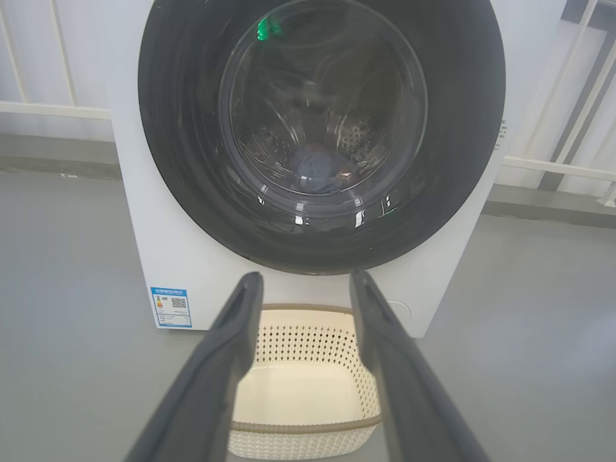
### The blue label sticker located at (171, 302): how wide (cm)?
approximately 6.6 cm

### How far is the basket located at (307, 408) away from the blue label sticker located at (171, 302) (cm)?
approximately 31.2 cm

### Okay, the white railing located at (22, 106) versus the blue label sticker located at (171, 302): which one's closer to the camera?
the blue label sticker

